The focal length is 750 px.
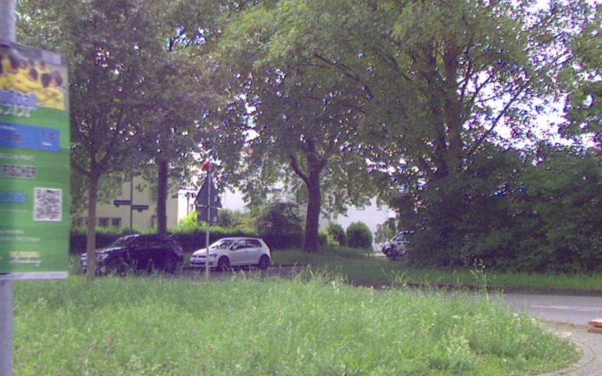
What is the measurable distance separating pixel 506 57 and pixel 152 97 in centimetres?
1270

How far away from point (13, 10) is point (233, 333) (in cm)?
428

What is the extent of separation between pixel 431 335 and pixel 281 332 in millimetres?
1428

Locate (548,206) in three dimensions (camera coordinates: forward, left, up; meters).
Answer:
(23.95, -7.24, -0.56)

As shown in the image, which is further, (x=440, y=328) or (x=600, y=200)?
(x=600, y=200)

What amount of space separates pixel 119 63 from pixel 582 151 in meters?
17.9

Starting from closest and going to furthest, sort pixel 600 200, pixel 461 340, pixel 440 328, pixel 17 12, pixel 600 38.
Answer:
pixel 17 12
pixel 461 340
pixel 440 328
pixel 600 200
pixel 600 38

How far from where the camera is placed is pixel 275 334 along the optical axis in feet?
22.5

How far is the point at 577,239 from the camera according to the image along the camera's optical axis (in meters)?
23.5

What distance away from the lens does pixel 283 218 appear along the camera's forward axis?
51795mm

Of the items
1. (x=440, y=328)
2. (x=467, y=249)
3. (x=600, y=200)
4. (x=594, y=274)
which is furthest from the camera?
(x=467, y=249)

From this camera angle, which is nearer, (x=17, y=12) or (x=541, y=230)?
(x=17, y=12)

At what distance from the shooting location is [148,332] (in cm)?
642

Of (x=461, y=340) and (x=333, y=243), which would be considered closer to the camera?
(x=461, y=340)

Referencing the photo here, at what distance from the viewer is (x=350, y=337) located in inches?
276

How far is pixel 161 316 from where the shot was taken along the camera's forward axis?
7.99 metres

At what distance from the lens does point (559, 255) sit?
78.1 feet

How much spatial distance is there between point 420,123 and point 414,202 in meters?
6.52

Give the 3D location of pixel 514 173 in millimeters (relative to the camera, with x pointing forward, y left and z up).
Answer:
(25924, -6793, 416)

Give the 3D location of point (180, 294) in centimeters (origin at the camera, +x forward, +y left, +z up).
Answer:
(995, 164, -139)

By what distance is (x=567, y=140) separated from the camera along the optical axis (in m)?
30.1

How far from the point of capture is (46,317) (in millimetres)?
8160

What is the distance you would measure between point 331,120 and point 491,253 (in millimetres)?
6995
